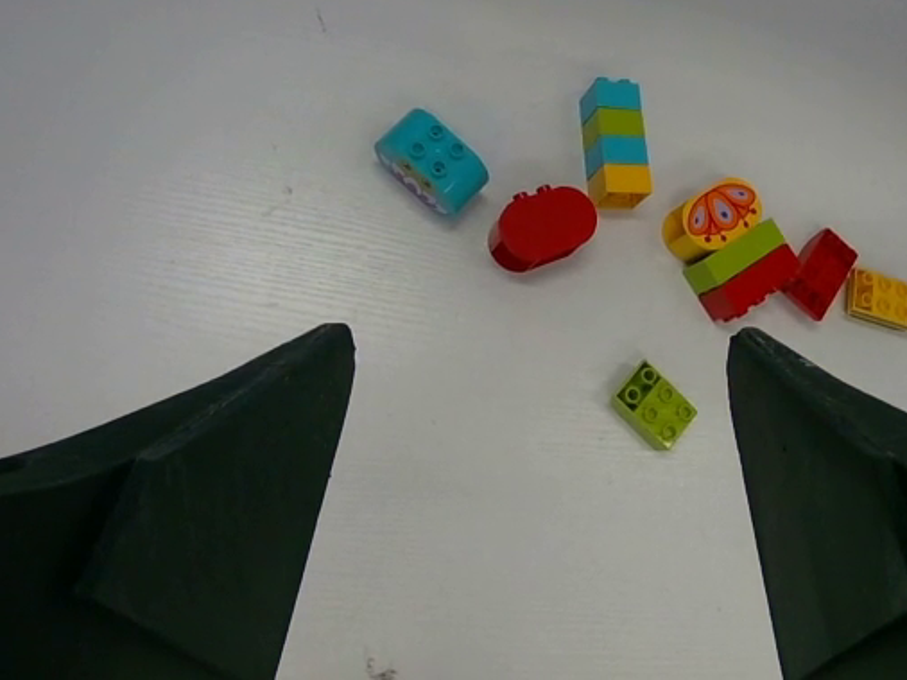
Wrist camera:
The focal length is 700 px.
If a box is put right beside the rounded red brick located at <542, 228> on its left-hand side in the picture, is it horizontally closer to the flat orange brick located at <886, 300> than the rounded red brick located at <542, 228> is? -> no
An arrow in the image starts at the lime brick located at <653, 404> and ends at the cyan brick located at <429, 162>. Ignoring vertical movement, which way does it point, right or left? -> left
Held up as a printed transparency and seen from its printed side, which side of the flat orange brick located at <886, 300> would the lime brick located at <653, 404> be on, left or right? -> left
